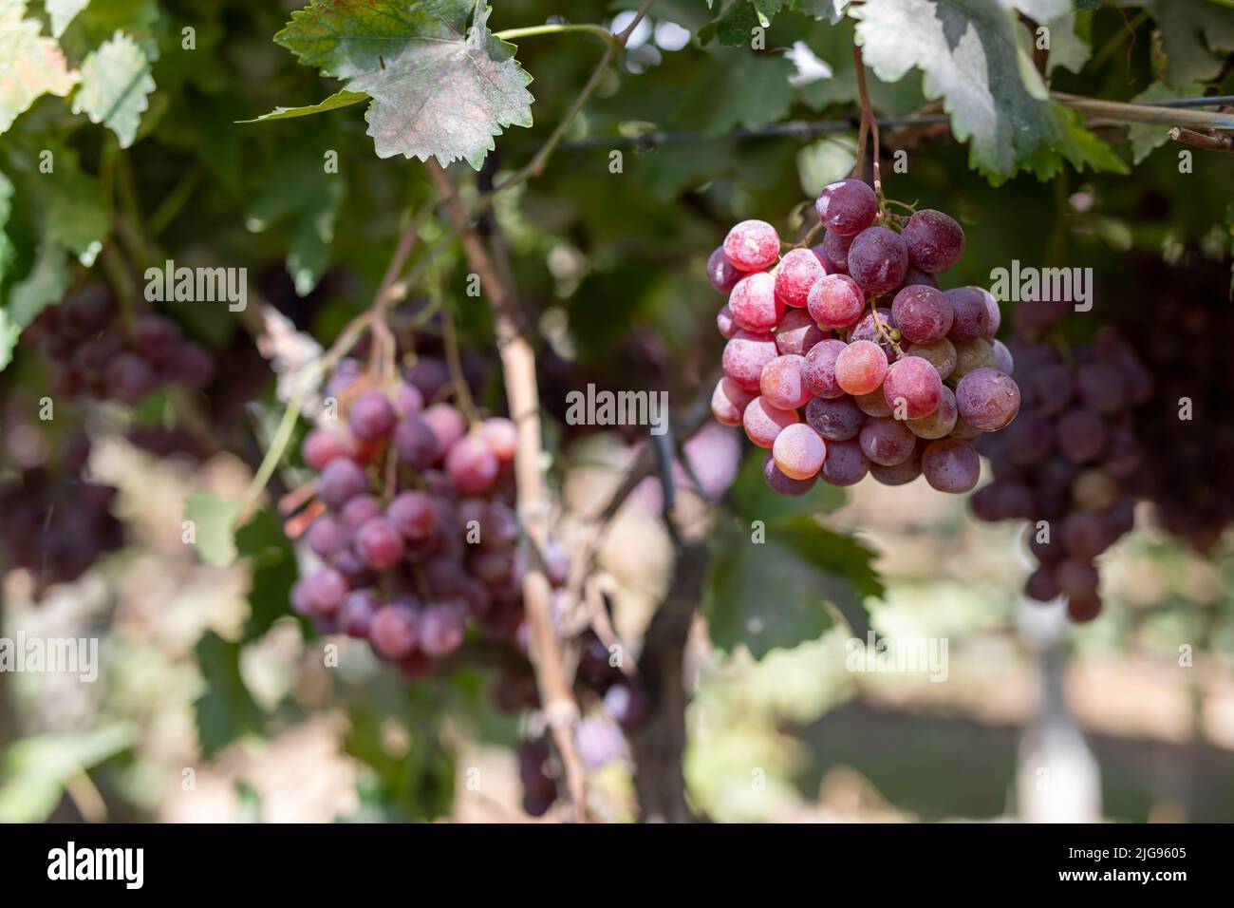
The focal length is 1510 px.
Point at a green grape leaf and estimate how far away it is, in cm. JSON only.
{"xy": [312, 107], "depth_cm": 56.0}
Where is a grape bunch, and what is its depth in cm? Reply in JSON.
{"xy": [412, 521], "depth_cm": 76.0}
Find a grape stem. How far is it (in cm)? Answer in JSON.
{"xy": [530, 491], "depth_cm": 79.8}
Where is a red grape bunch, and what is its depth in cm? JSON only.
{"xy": [860, 349], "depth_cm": 57.1}
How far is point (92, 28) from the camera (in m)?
0.694
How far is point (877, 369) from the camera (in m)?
0.570
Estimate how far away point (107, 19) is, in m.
0.698
